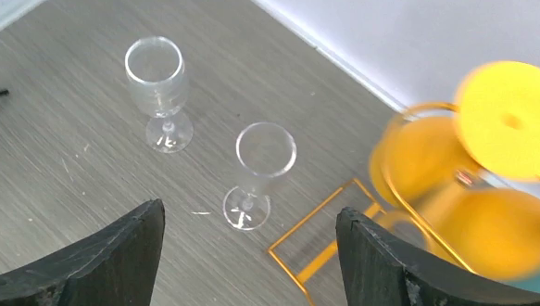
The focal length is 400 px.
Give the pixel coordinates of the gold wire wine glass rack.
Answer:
[309, 216]

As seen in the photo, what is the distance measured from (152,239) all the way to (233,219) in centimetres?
42.1

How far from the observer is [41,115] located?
56.3 cm

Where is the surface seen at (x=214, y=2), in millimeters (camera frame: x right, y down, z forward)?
(-95, -254, 681)

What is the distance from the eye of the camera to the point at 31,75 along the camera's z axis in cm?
58.4

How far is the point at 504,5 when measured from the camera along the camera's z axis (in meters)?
0.456

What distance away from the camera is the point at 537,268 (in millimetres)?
315

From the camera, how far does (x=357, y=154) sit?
0.610 m

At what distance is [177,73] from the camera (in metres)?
0.415

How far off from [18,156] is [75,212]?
11.7 cm

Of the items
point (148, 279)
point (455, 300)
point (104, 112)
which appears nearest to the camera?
point (455, 300)

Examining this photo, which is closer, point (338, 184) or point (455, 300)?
point (455, 300)

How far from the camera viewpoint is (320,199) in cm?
57.4

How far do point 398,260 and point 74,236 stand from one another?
0.512 meters

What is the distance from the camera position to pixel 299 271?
20.95 inches

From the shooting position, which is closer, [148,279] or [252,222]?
[148,279]

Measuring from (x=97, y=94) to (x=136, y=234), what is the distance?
0.535 m

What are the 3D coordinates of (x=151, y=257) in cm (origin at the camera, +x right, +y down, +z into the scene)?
(-3.9, 3.4, 12.9)
